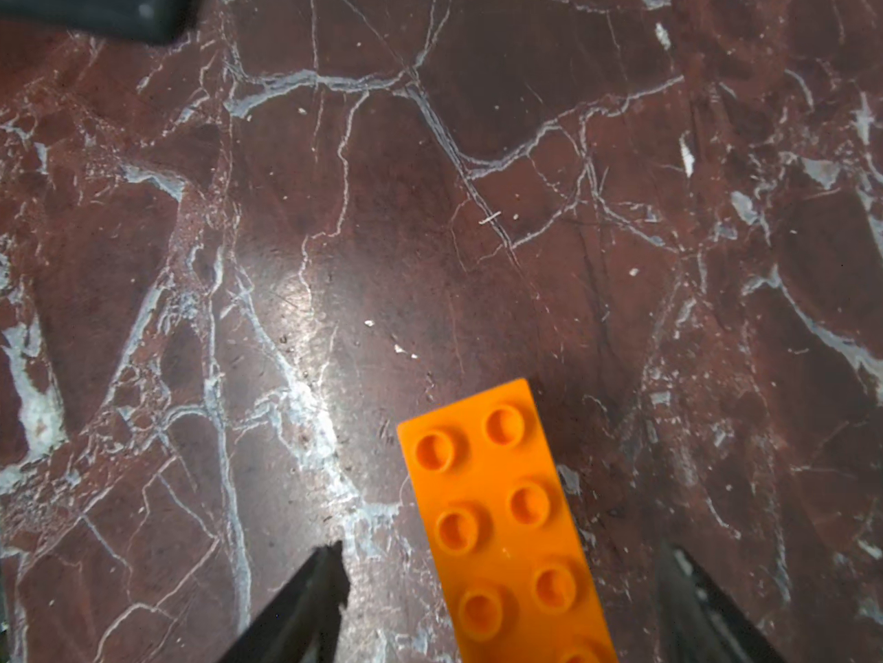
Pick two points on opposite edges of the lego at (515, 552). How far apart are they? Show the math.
Physical span ≈ 3.1 cm
Opposite edges: (440, 576), (577, 534)
Span in the image = √((577 − 440)² + (576 − 534)²) = 143 px
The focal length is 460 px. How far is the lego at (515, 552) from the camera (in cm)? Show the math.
Distance = focal length × physical span / span in the image = 460 × 3.1 / 143 = 10.0 cm
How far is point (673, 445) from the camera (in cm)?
16.6
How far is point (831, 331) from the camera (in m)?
0.167
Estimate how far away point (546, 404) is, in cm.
17.1
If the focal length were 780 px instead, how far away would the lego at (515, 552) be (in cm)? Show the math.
Distance = focal length × physical span / span in the image = 780 × 3.1 / 143 = 16.9 cm
